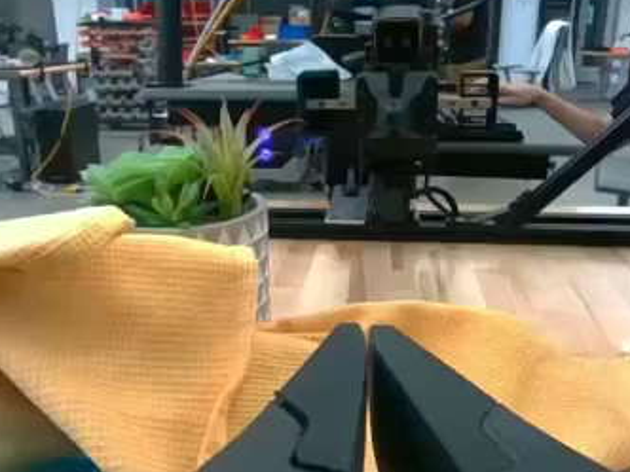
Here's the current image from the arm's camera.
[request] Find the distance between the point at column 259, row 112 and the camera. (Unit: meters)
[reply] The point at column 259, row 112 sits about 1.157 m away.
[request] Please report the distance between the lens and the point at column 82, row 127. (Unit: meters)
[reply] It's roughly 4.547 m from the lens.
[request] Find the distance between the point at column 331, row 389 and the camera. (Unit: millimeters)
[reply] Around 78 mm.
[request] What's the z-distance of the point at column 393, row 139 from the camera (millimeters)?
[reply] Estimated at 724 mm.
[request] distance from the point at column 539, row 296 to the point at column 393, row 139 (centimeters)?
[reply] Straight line: 24.9 cm.
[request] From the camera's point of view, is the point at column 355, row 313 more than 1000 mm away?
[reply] no
